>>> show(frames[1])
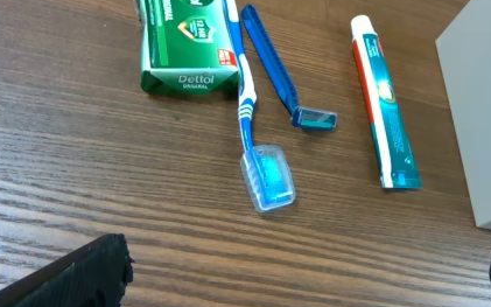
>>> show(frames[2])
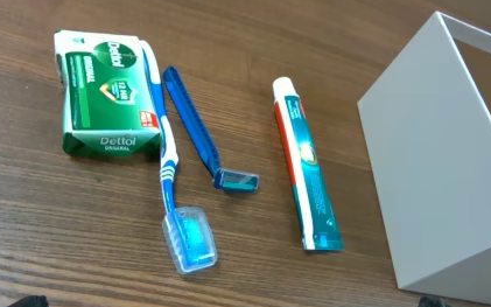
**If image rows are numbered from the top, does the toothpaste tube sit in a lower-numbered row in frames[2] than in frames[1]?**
no

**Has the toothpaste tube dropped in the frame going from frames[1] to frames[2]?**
yes

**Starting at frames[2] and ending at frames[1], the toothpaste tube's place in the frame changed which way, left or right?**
right

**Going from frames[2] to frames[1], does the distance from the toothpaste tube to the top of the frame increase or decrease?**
decrease

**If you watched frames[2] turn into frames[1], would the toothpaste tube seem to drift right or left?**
right

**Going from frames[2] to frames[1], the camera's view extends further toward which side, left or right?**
left

